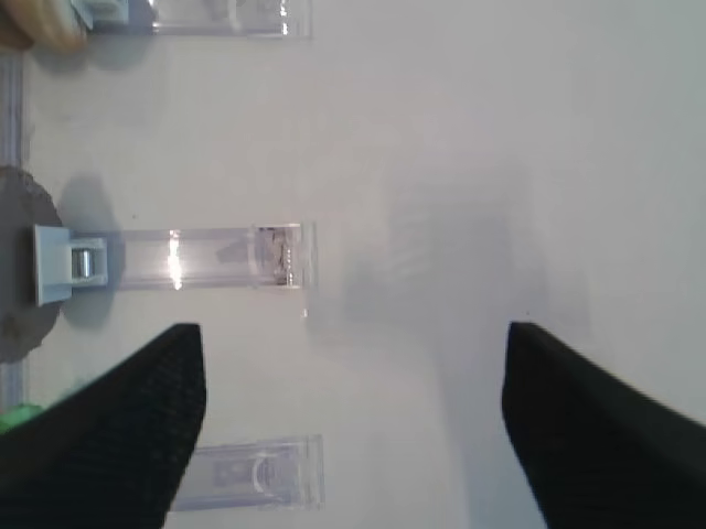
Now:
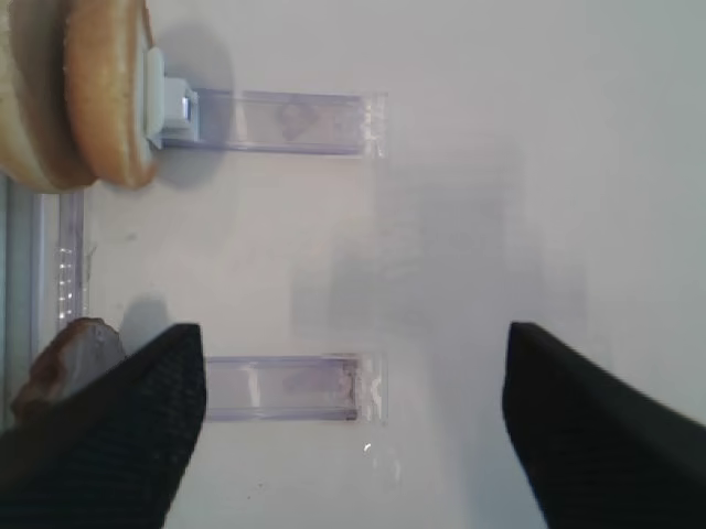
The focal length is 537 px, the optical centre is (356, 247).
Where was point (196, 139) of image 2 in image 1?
[126, 20]
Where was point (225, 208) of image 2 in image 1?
[155, 88]
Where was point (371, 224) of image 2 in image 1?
[295, 101]
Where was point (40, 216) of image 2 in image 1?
out of view
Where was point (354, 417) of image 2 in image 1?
[284, 282]
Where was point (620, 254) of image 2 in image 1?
[537, 124]
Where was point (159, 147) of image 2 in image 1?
[89, 26]
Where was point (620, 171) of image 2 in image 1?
[534, 45]
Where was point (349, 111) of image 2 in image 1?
out of view
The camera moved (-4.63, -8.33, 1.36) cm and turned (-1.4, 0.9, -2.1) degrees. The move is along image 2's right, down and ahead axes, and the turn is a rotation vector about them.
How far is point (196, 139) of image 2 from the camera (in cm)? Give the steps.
Match in image 1: (126, 20)
Lens distortion: small
With the camera's turn undone = (126, 20) rotated by (1.4, -0.9, 2.1) degrees = (122, -6)
Parallax in y = -6 - 139 = -145 px
Pixels from centre = -6 - 247 = -253 px
Depth = (focal length * move down - pixels from centre * move ahead) / parallax = (537 * (-8.33) - (-253) * 1.36) / (-145) = (-4473.21 - (-344.08)) / (-145) = -4129.13 / (-145) = 28.5 cm
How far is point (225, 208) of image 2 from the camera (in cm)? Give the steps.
Match in image 1: (155, 88)
Lens distortion: small
With the camera's turn undone = (155, 88) rotated by (1.4, -0.9, 2.1) degrees = (150, 65)
Parallax in y = 65 - 208 = -143 px
Pixels from centre = 65 - 247 = -182 px
Depth = (focal length * move down - pixels from centre * move ahead) / parallax = (537 * (-8.33) - (-182) * 1.36) / (-143) = (-4473.21 - (-247.52)) / (-143) = -4225.69 / (-143) = 29.6 cm
